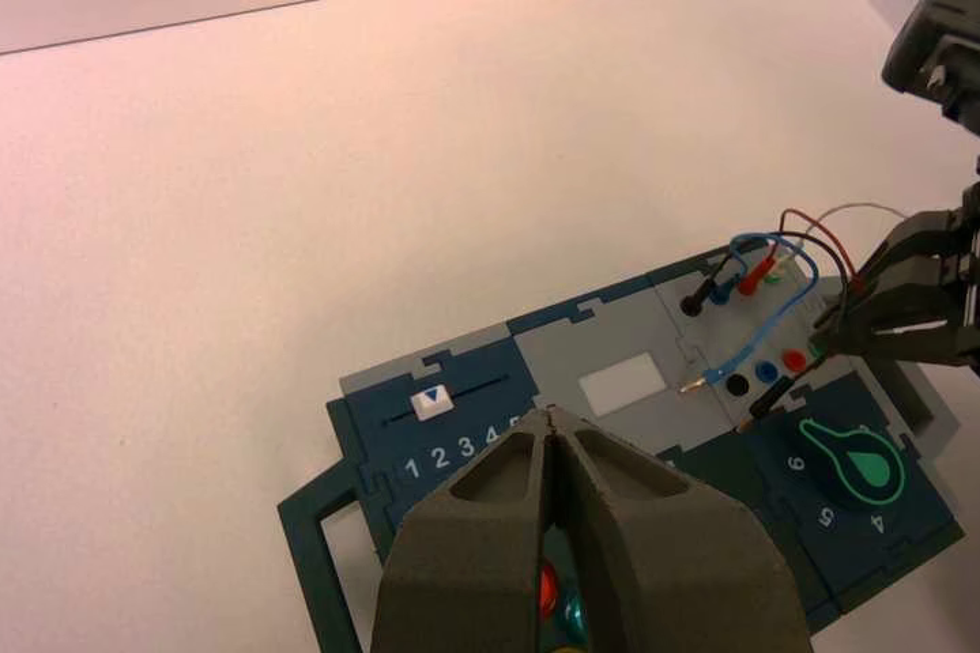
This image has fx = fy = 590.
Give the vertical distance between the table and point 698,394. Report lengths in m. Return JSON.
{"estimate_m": 0.084}

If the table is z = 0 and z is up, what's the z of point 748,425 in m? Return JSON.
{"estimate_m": 0.085}

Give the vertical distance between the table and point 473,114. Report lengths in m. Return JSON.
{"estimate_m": 0.000}

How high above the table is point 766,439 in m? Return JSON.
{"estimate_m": 0.084}

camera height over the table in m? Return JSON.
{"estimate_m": 0.393}

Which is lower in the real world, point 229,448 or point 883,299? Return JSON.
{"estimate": "point 229,448"}

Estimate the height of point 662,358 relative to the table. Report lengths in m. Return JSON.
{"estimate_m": 0.084}

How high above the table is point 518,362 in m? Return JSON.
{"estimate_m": 0.085}

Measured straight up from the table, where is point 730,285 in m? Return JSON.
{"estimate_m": 0.089}

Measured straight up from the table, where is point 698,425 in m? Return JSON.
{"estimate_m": 0.084}

